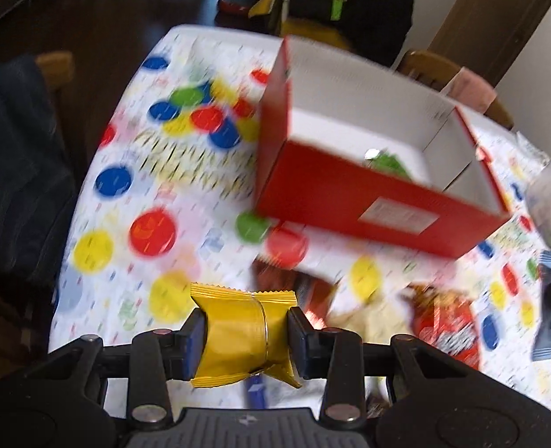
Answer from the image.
Next, the distance between the surface at (348, 362) and the surface at (231, 137). Report lengths in cm. Reply in plain English.
distance from the surface at (348, 362) to the surface at (231, 137) is roughly 33.7 cm
If I drew a straight line from the surface at (197, 245) to the surface at (466, 326), how long would it be, in cm? Reply in plain English.
Measured in 3D, the distance from the surface at (197, 245) to the surface at (466, 326) is 28.7 cm.
At what distance from the camera does the surface at (197, 245) appear, in cm? Reply in plain English.
The surface at (197, 245) sits 29.4 cm from the camera.
Which one is less deep in the scene, the surface at (389, 60) or the surface at (466, 326)? Reply in plain English.
Between the surface at (389, 60) and the surface at (466, 326), the one that comes first in depth is the surface at (466, 326).
Depth of the surface at (231, 137) minus depth of the surface at (348, 362), in cm? Reply in plain English.
The depth gap between the surface at (348, 362) and the farther surface at (231, 137) is 29.8 cm.
Measure how far the surface at (309, 365) and the surface at (389, 60) are from each other. Report lengths in cm. Reply in plain English.
The straight-line distance between the surface at (309, 365) and the surface at (389, 60) is 237.2 cm.
Which is farther away in this picture, the surface at (309, 365) or the surface at (108, 15)? Reply in plain English.
Comparing the surface at (108, 15) and the surface at (309, 365), the more distant object is the surface at (108, 15).
